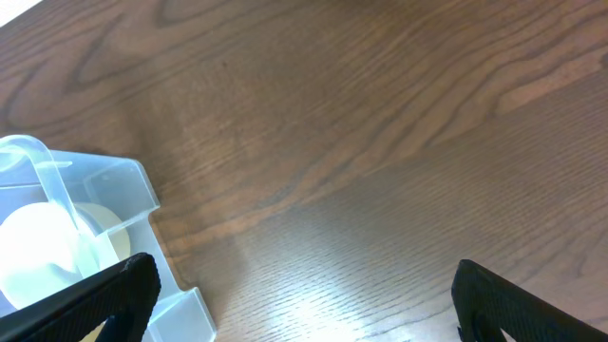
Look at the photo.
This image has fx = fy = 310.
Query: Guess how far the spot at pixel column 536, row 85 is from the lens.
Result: roughly 29.7cm
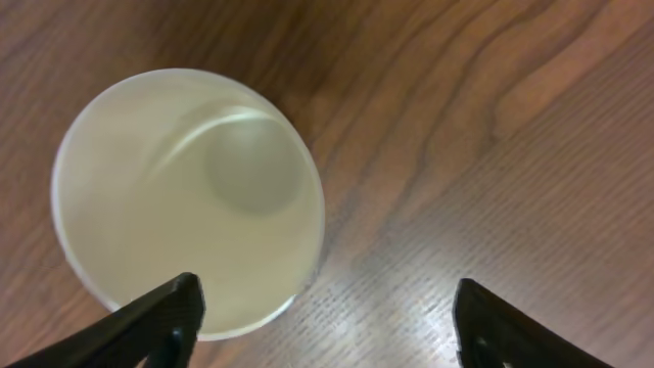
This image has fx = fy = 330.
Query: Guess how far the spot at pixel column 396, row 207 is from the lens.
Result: roughly 17.6cm
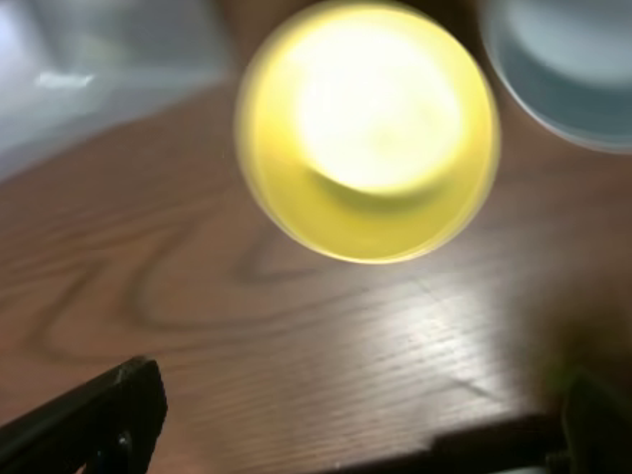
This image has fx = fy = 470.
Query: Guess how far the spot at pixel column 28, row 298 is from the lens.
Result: roughly 37.0cm
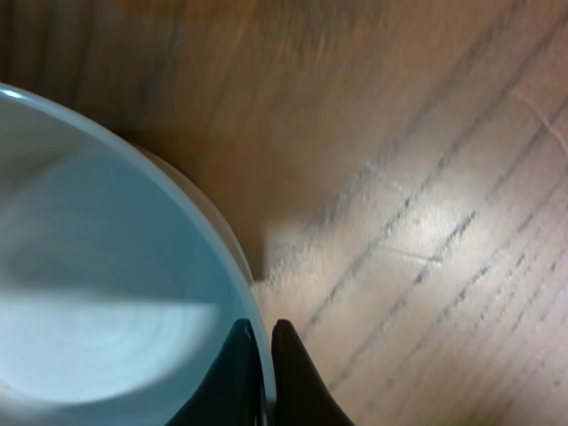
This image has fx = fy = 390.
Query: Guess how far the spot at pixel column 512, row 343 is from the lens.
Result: roughly 13.0cm
